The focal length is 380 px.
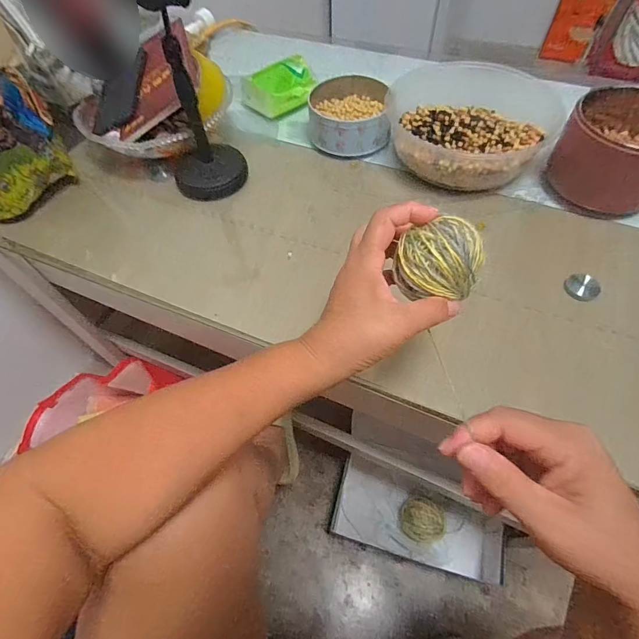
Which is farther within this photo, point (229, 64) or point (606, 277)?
point (229, 64)

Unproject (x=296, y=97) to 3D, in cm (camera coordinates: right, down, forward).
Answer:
(-3.9, -37.6, 64.9)

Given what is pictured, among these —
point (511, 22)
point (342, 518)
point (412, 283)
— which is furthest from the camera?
point (511, 22)

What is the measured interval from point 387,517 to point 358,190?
656 millimetres

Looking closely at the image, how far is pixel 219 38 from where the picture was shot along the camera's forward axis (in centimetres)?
85.3

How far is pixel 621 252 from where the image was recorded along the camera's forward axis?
482mm

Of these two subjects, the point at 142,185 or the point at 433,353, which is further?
the point at 142,185

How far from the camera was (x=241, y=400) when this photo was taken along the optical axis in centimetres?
25.9

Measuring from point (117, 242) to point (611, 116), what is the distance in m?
0.731

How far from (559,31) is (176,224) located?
1949 mm

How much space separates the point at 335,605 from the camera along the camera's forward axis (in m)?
0.739

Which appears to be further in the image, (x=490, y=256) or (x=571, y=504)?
(x=490, y=256)

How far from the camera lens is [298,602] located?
74.5cm

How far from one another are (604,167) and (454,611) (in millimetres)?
796

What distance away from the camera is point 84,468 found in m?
0.233

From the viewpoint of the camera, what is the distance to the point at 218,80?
1.970 feet

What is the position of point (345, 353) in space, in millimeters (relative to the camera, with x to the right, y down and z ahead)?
(18, 24, 265)

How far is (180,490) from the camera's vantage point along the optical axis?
9.79 inches

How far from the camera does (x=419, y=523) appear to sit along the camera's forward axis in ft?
2.415

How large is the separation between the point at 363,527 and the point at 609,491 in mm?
684

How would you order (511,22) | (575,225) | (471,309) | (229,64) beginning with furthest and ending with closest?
(511,22)
(229,64)
(575,225)
(471,309)

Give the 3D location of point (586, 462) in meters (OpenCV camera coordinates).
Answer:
(0.145, 0.078, 0.209)

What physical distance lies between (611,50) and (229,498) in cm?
182.0
